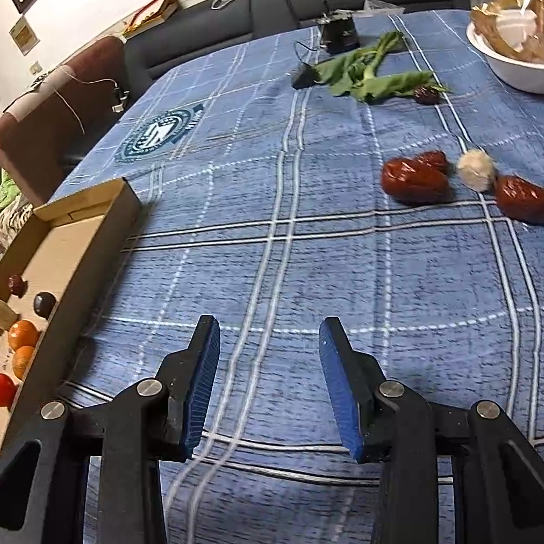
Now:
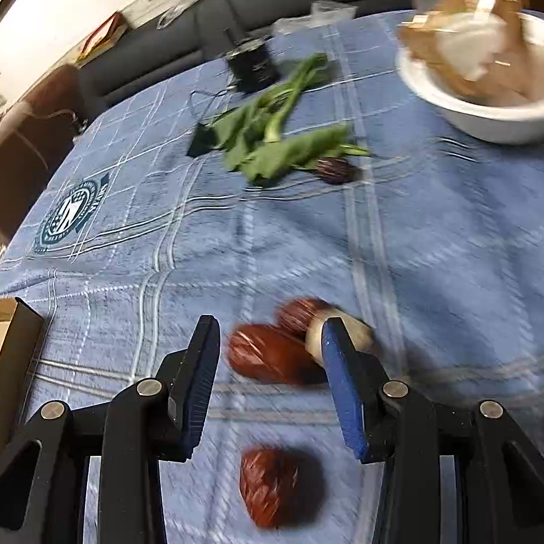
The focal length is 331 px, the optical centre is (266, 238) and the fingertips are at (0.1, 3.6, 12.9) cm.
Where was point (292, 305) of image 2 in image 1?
[423, 154]
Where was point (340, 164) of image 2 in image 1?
[432, 91]
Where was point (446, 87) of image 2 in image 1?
[498, 52]
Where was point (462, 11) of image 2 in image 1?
[508, 5]
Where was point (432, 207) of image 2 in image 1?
[497, 117]
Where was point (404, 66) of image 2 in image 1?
[470, 37]
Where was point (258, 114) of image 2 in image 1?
[355, 62]
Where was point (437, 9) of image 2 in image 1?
[493, 1]
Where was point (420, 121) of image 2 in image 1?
[479, 76]
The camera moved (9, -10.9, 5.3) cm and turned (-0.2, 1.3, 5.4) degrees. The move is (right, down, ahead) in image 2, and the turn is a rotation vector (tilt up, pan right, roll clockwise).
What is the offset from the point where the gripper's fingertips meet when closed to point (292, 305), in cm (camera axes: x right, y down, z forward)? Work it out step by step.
In image 1: (423, 154)
Lens distortion: too large to triangulate
Depth by eye ~ 17.3 cm
Right of the camera = (x - centre x) * depth / focal length = (292 - 266) * 17.3 / 331 = 1.4 cm
Down from the camera = (y - centre y) * depth / focal length = (305 - 238) * 17.3 / 331 = 3.5 cm
Offset = (right, down, depth) - fingertips = (1.4, 3.5, 17.3) - (0.1, 3.6, 12.9) = (1.3, -0.1, 4.4) cm
Between the fingers? no
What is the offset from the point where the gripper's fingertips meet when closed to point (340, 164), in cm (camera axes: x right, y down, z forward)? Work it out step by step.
In image 1: (432, 91)
Lens distortion: too large to triangulate
Depth by eye ~ 22.6 cm
Right of the camera ~ 5.2 cm
Down from the camera ~ -5.2 cm
Offset = (right, down, depth) - fingertips = (5.2, -5.2, 22.6) - (0.1, 3.6, 12.9) = (5.1, -8.8, 9.7) cm
Between the fingers? no
